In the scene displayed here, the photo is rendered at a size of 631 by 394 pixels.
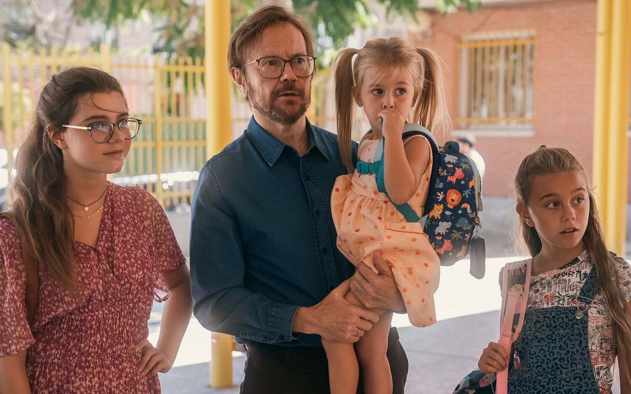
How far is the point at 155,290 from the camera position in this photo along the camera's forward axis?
242cm

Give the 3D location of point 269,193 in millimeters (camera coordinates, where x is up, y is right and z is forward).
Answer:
(13, -156, 2211)

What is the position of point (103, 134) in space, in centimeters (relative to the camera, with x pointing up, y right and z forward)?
(19, -64, 199)

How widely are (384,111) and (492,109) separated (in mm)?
11317

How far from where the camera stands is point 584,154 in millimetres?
11836

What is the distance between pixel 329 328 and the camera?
2.04m

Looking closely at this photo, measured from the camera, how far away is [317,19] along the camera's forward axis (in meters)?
9.06

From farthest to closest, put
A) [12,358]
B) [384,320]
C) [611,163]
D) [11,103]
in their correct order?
[11,103] > [611,163] > [384,320] > [12,358]

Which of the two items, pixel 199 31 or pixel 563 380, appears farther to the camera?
pixel 199 31

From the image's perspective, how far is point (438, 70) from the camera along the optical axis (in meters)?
2.36

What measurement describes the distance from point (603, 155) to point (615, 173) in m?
0.20

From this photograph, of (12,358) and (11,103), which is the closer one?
(12,358)

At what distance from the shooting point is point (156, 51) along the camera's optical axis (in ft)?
61.1

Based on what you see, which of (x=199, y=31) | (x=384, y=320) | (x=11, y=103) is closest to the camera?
(x=384, y=320)

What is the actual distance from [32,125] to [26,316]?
1.99 feet

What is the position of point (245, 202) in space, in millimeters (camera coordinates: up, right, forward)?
(-19, -233, 2178)

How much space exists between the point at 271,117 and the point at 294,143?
0.15 m

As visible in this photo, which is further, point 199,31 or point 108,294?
point 199,31

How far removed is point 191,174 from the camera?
30.3 ft

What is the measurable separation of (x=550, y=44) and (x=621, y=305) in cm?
1093

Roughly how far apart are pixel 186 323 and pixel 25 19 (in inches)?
790

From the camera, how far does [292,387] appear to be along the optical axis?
7.20 feet

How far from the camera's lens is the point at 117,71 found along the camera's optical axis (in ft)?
27.0
